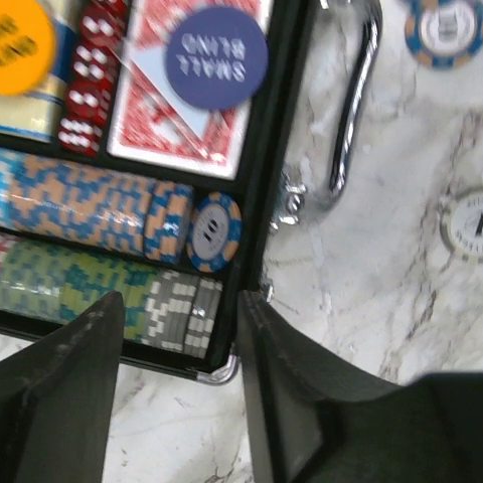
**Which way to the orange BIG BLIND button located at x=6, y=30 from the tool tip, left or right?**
My answer: left.

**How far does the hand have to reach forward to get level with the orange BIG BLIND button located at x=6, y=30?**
0.130 meters from the fingertips.

